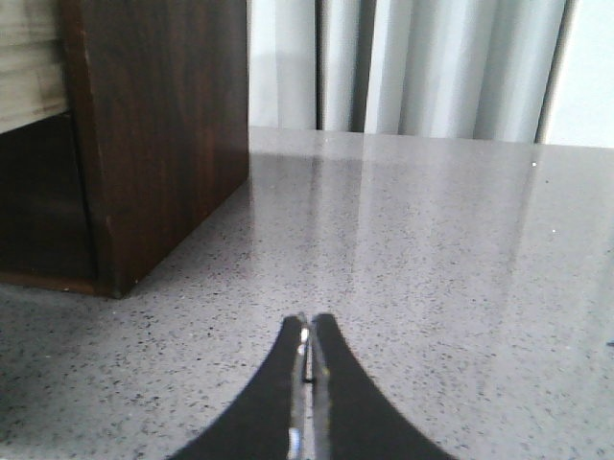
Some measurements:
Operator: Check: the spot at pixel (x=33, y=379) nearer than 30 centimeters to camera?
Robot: yes
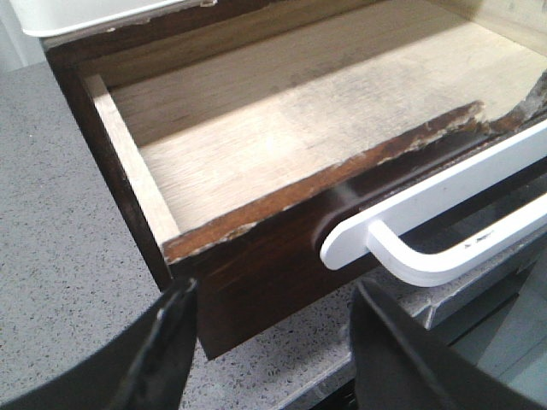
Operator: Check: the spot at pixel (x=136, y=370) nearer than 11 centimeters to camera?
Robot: yes
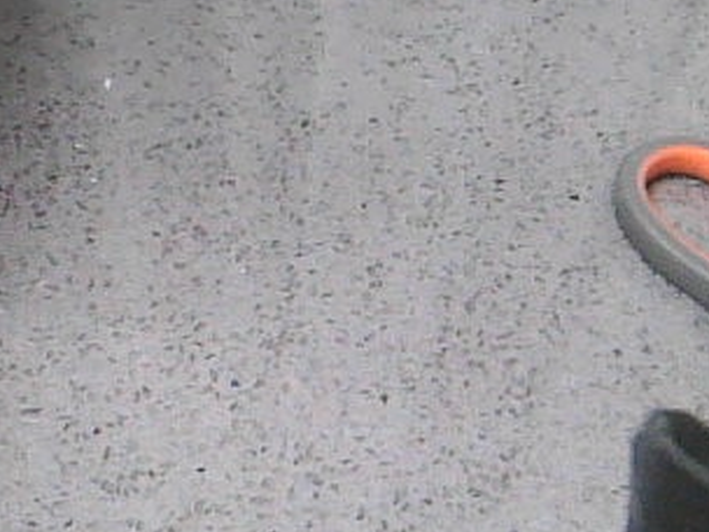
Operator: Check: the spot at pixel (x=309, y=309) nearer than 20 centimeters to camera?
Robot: no
